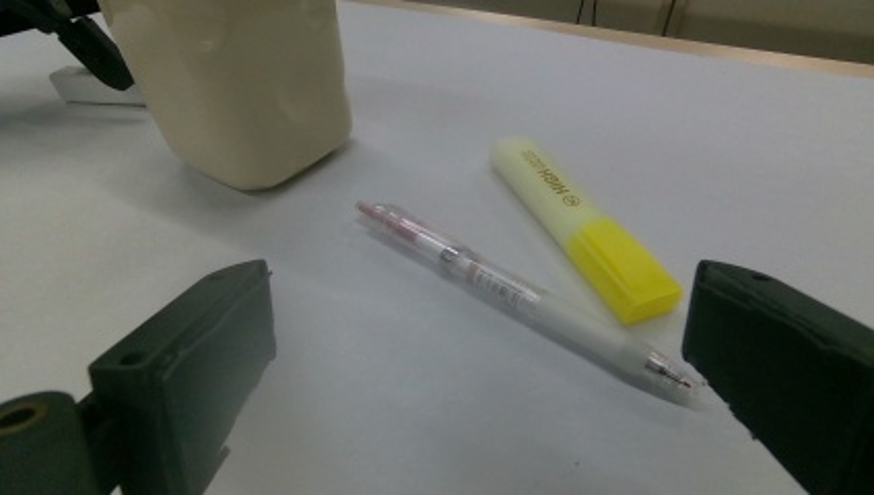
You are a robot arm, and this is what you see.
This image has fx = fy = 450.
the yellow highlighter camera distance ... 17.9 cm
true distance the yellow highlighter at pixel (584, 225) to the cup at pixel (238, 83) ... 15.2 cm
estimated width of the yellow highlighter ... 2.3 cm
the cup depth estimate ... 18.3 cm
